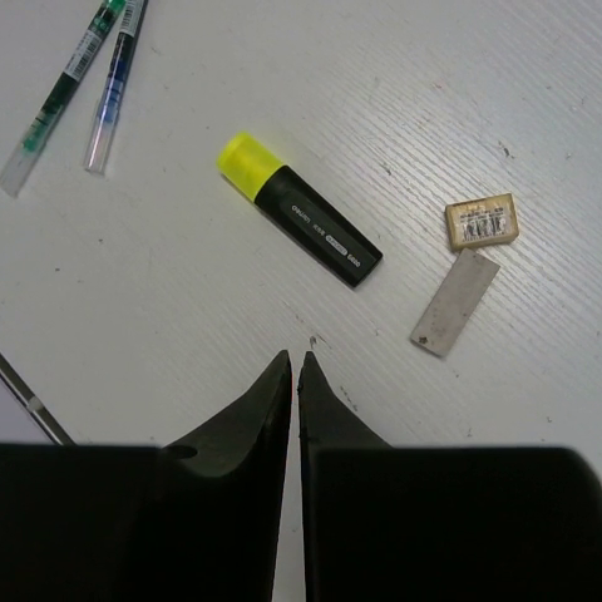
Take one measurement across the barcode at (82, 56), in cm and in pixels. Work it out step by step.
Real span ~ 3.0 cm
Edges: (71, 76), (96, 33)
Apparent span = sqrt((96 - 71)**2 + (76 - 33)**2) = 50 px
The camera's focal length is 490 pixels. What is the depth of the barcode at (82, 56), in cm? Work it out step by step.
Distance = focal length * real span / apparent span = 490 * 3.0 / 50 = 29.4 cm
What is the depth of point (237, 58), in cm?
28.6
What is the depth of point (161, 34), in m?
0.30
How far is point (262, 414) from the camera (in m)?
0.10
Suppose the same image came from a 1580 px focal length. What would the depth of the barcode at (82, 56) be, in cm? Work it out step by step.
Distance = focal length * real span / apparent span = 1580 * 3.0 / 50 = 94.8 cm
